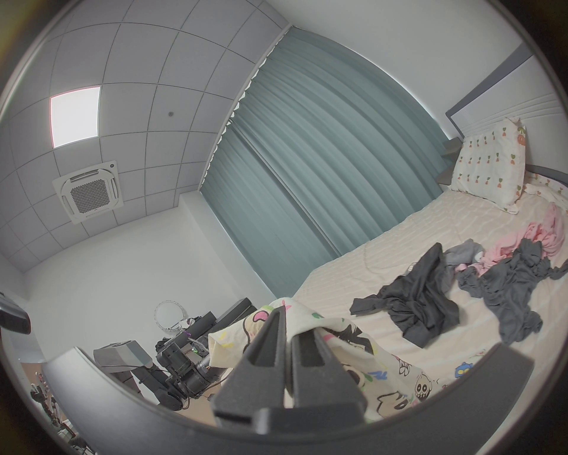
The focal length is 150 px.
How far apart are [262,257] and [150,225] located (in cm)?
228.9

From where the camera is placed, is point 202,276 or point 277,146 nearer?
point 277,146

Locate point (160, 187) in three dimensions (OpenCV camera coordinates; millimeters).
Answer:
(-2143, -698, 2180)

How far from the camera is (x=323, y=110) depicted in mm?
1336

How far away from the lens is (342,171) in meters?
1.469

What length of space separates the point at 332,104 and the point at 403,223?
4.362 feet

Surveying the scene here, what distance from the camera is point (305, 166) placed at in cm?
167.2

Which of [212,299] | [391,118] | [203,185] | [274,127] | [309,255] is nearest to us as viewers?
[391,118]

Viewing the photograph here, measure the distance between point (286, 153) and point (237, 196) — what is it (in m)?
1.136

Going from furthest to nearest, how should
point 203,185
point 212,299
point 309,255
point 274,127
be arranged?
point 203,185 > point 212,299 > point 309,255 > point 274,127

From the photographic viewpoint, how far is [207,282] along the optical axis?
8.390 feet

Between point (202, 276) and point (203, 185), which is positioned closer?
point (202, 276)

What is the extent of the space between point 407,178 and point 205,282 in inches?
128.74

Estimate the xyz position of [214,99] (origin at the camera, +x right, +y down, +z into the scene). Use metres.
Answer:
(-0.930, -1.717, 1.578)

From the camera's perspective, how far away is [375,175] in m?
1.304

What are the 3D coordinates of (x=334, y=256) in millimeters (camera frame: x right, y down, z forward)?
(632, 356, 1824)

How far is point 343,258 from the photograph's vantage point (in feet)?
4.674

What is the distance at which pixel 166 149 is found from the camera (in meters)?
1.704

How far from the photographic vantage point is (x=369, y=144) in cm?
123.5

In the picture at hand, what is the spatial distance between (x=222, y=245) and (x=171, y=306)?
1.402 m

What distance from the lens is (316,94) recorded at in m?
1.296

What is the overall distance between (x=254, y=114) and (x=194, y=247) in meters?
2.546

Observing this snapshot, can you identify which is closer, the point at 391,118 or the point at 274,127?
the point at 391,118
